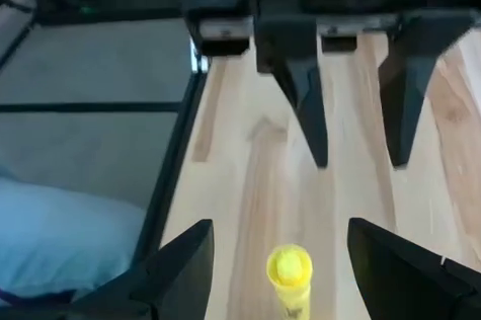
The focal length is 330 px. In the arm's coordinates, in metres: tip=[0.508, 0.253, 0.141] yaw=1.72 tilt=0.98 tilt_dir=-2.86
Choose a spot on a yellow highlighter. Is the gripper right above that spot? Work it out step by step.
Yellow highlighter: pixel (291, 289)
Where the gripper would land: (294, 261)
Gap right in the image ≈ -0.002 m
Gap up in the image ≈ -0.008 m
Image right, in the arm's axes = (cos(yaw), sin(yaw)) = (cos(1.72), sin(1.72)) = (-0.149, 0.989)
Image up, in the arm's axes = (-sin(yaw), cos(yaw)) = (-0.989, -0.149)
Move = gap right × image right + gap up × image up = -0.002 × (-0.149, 0.989) + (-0.008) × (-0.989, -0.149) = (0.008, -0.001) m
New position = tip + move = (0.508, 0.253) + (0.008, -0.001) = (0.516, 0.252) m
Distance to move = √(0.008² + (-0.001)²) = 0.008 m
Lined up (within 0.02 m)? 0.008 < 0.02, so yes
